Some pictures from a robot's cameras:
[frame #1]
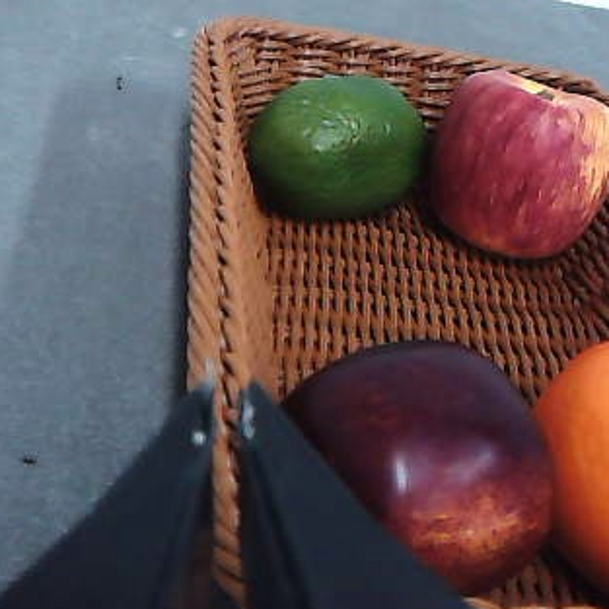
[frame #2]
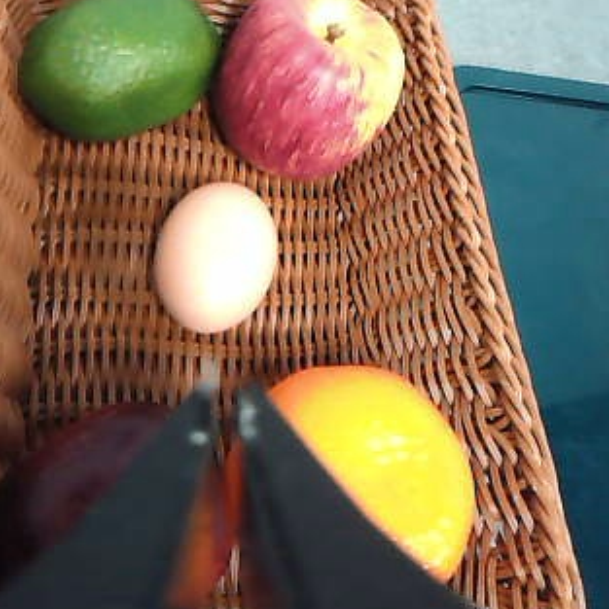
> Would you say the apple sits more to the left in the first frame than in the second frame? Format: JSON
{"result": "no"}
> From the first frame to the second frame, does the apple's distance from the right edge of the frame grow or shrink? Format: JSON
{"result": "grow"}
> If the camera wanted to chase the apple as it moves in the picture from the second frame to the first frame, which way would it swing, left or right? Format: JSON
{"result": "right"}
